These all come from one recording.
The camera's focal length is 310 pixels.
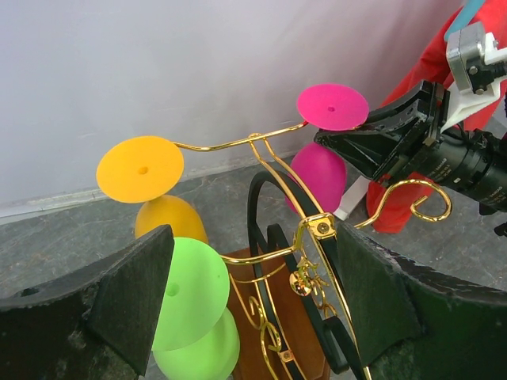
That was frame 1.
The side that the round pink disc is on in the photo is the right.
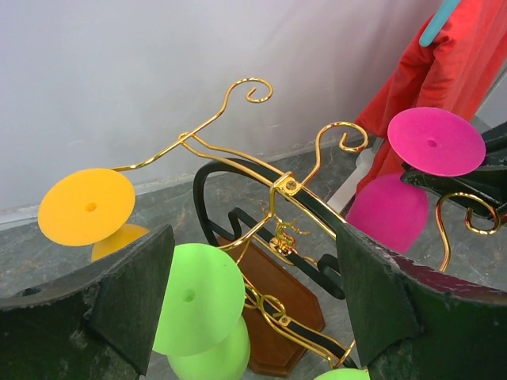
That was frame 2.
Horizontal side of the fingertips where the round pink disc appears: right
